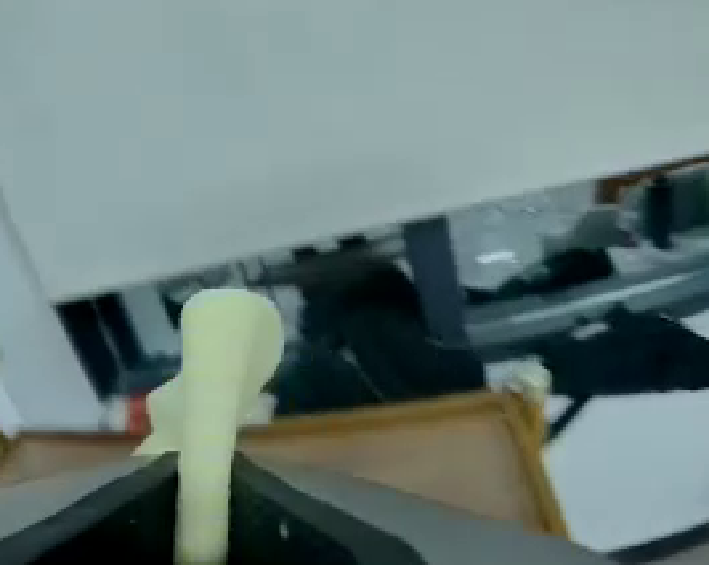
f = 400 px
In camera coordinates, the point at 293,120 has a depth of sixty-two centimetres.
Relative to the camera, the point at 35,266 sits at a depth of seventy-four centimetres.
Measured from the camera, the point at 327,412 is seventy-two centimetres away.
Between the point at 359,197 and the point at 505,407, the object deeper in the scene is the point at 359,197.
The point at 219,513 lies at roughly nine centimetres from the camera.
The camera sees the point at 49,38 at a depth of fifty-five centimetres.
